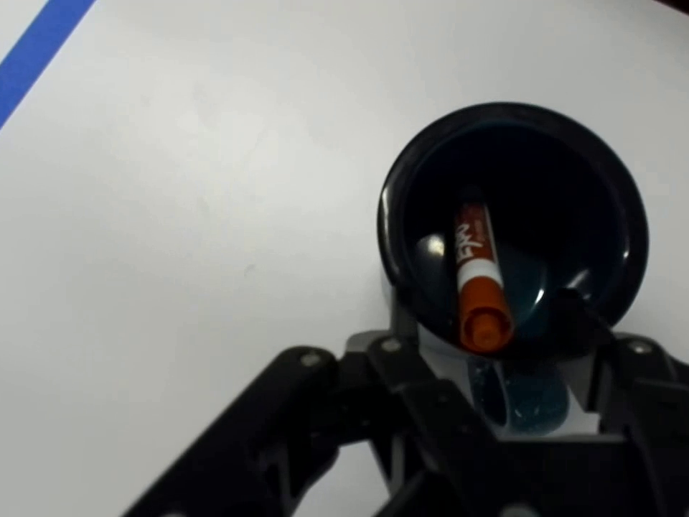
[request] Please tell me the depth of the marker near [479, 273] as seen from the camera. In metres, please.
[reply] 0.193 metres
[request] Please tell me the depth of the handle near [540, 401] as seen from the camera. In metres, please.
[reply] 0.198 metres
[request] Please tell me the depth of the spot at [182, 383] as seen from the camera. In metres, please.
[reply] 0.285 metres
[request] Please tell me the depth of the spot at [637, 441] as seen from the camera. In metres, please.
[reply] 0.086 metres
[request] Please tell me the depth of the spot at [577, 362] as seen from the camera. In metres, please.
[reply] 0.143 metres
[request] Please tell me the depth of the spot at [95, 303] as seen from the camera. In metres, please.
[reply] 0.295 metres
